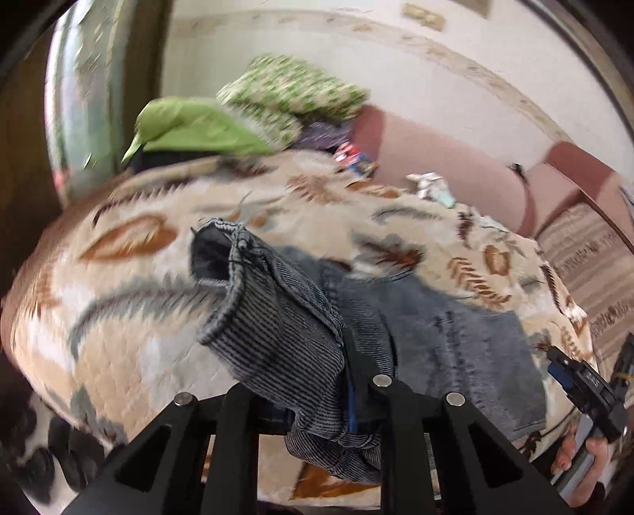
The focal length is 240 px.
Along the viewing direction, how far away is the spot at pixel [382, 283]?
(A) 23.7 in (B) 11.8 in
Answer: (B)
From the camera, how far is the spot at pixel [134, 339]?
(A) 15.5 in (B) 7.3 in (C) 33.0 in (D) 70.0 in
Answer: (B)
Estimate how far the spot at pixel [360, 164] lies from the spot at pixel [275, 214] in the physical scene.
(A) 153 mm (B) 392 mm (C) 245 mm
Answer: (B)
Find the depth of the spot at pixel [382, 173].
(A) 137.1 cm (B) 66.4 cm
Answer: (B)
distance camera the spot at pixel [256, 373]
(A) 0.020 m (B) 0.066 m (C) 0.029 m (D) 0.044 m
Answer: (B)
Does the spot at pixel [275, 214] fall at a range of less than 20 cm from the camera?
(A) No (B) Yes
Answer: (A)
